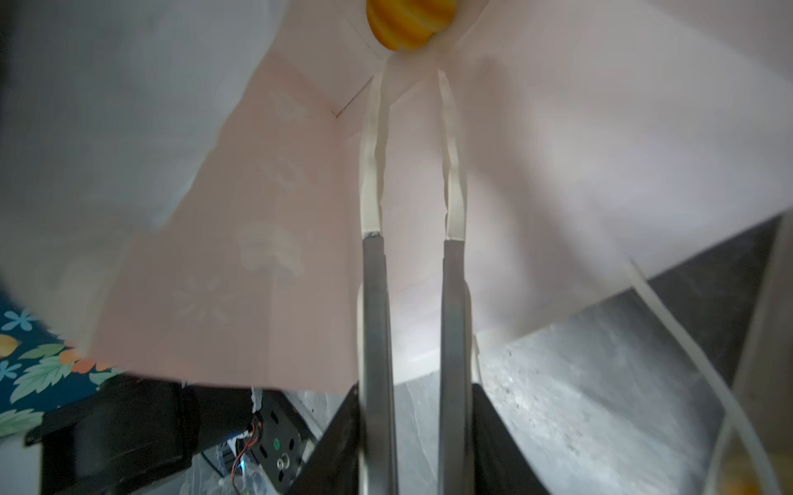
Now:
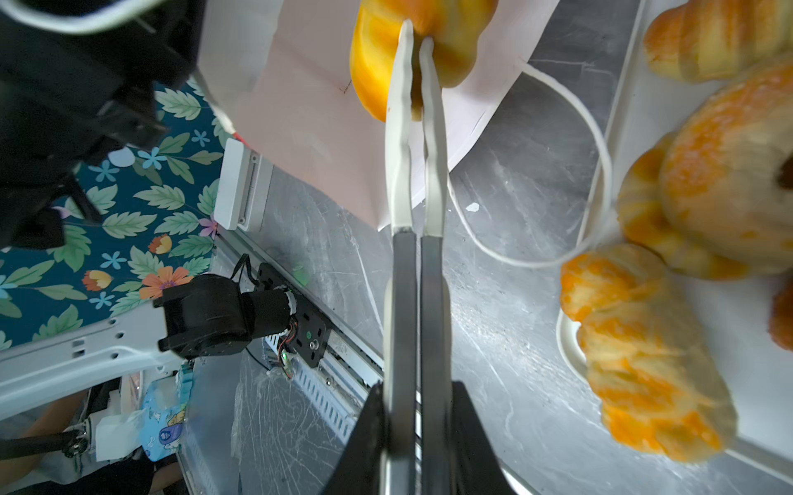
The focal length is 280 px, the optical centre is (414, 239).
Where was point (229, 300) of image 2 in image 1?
[155, 415]
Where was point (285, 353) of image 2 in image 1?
[245, 462]
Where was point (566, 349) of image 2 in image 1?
out of view
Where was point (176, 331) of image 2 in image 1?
[55, 488]
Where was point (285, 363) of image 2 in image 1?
[244, 478]
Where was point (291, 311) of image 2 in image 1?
[255, 407]
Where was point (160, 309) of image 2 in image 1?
[36, 449]
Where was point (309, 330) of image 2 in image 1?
[278, 438]
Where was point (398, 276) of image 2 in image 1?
moved
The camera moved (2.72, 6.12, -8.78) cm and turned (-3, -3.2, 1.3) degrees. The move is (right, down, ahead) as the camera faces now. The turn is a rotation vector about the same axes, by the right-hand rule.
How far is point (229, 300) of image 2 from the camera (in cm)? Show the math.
In image 1: (155, 415)
Lens distortion: small, but non-square pixels can throw off triangulation
Depth by eye ≈ 33.6 cm
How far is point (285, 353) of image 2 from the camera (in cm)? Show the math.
In image 1: (245, 462)
Lens distortion: small, but non-square pixels can throw off triangulation
Depth by eye ≈ 42.7 cm
